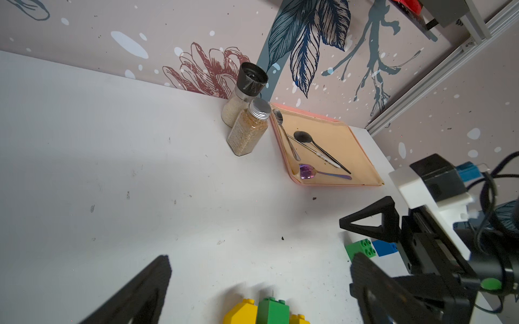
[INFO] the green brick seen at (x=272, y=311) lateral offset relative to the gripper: right 18 mm
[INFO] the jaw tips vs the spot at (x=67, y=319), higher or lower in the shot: higher
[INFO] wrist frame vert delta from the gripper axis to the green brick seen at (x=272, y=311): down 182 mm
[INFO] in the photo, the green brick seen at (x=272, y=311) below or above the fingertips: below
